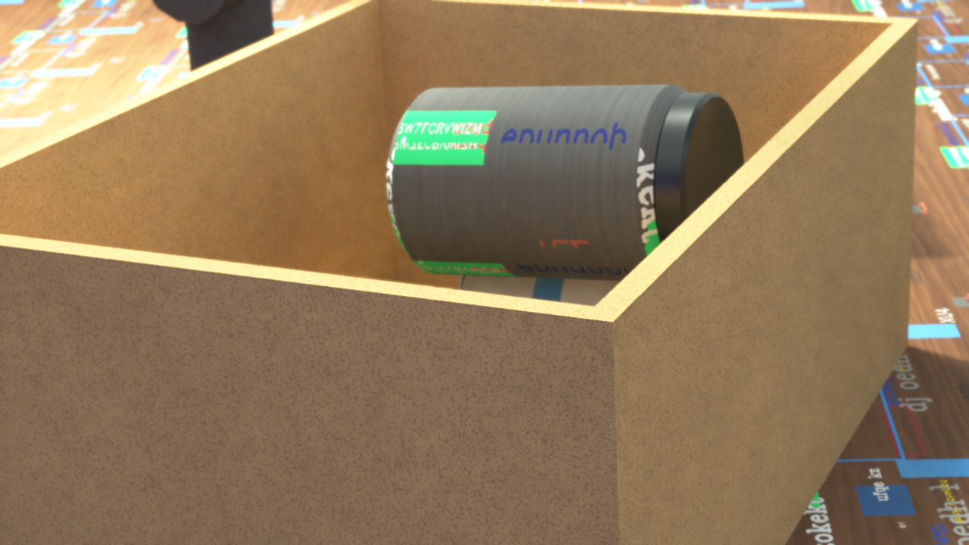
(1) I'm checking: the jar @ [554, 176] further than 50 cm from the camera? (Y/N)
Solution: Y
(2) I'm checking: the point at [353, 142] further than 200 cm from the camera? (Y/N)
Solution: N
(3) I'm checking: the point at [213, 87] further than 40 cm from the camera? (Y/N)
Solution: Y
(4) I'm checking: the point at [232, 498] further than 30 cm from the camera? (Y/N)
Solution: Y
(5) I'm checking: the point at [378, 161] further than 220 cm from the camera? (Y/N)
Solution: N
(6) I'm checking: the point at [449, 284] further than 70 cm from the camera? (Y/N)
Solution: Y
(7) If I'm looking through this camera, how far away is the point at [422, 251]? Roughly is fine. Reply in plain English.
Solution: 84 cm from the camera.
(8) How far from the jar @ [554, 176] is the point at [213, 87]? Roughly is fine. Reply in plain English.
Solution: About 17 cm, straight-line.
